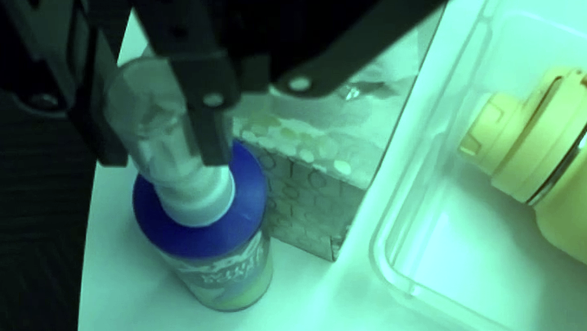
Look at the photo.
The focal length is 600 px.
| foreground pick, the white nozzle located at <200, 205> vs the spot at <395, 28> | The spot at <395, 28> |
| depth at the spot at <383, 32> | 0.106 m |
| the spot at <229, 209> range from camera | 0.216 m |
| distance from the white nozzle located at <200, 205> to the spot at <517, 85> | 0.276 m |
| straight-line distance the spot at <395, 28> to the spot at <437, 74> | 0.309 m |
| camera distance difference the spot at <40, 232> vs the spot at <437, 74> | 0.707 m |
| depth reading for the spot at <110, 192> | 0.373 m |
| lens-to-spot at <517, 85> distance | 0.399 m |
